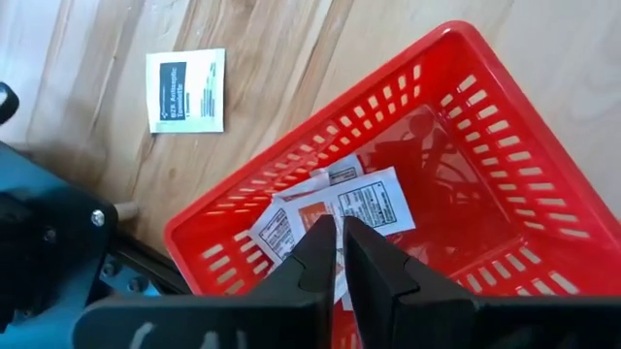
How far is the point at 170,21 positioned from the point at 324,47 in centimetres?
10.4

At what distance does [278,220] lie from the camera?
0.581ft

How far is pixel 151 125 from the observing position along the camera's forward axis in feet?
0.684

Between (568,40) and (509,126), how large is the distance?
7.6 centimetres

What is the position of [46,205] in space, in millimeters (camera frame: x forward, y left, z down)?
(204, 175, 18)

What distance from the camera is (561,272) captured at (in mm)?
125

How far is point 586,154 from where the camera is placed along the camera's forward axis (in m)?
0.151

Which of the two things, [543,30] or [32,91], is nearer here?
[543,30]

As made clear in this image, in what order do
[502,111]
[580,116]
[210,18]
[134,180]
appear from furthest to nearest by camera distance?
[134,180], [210,18], [580,116], [502,111]

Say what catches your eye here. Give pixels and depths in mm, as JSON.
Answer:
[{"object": "red tray", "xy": [466, 58], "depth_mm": 115}]

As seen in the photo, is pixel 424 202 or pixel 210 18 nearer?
pixel 424 202

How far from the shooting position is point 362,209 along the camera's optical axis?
160mm

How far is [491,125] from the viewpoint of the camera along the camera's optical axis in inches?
5.05

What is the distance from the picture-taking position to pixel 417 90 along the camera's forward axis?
154 mm

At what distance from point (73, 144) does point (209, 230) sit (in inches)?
5.74

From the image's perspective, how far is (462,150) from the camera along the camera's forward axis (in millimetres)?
162

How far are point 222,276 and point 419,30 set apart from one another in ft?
0.535

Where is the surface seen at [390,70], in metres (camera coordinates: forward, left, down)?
(0.116, -0.029, -0.040)
